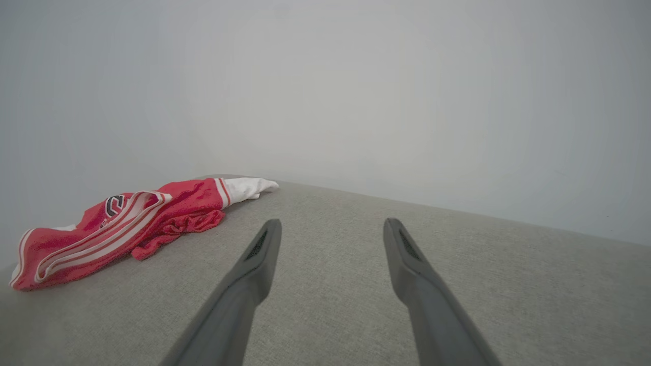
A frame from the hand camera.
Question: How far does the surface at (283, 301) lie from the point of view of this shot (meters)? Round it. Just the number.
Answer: 0.23

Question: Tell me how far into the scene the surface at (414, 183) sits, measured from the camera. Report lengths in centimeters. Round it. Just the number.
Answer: 50

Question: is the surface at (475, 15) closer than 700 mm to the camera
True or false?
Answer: True.

